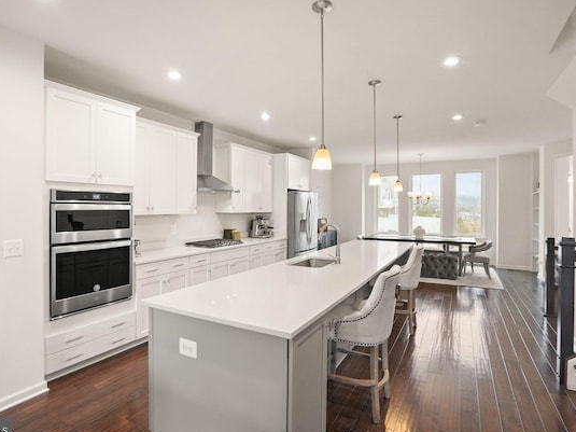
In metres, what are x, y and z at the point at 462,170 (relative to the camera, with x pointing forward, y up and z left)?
(8.61, 1.17, -4.49)

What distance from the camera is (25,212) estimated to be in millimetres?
2378

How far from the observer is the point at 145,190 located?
367 centimetres

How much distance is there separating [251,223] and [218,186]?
59.1 inches

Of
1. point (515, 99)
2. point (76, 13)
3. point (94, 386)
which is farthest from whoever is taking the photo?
point (515, 99)

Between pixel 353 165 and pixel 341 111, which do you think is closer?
pixel 341 111

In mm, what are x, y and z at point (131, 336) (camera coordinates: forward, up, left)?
(3242, -1182, 1536)

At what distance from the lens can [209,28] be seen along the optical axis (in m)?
2.28

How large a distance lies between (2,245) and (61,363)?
1.07 m

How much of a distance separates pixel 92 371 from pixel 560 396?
12.2ft

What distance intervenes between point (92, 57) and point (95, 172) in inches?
37.6

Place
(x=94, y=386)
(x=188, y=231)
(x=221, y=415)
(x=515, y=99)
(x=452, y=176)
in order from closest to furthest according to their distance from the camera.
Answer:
(x=221, y=415) < (x=94, y=386) < (x=515, y=99) < (x=188, y=231) < (x=452, y=176)

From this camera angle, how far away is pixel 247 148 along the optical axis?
5335mm

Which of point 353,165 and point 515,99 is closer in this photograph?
point 515,99

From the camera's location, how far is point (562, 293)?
267 cm

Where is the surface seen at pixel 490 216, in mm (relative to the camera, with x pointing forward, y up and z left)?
(8307, 6, -5011)

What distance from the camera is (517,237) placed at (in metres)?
7.74

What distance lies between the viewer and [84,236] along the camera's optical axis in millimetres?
2780

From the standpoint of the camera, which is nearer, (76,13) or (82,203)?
(76,13)

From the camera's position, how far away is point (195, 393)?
5.63 feet

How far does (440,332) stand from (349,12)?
3.42 meters

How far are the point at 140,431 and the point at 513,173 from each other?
28.3 ft

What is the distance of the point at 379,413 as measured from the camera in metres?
2.24
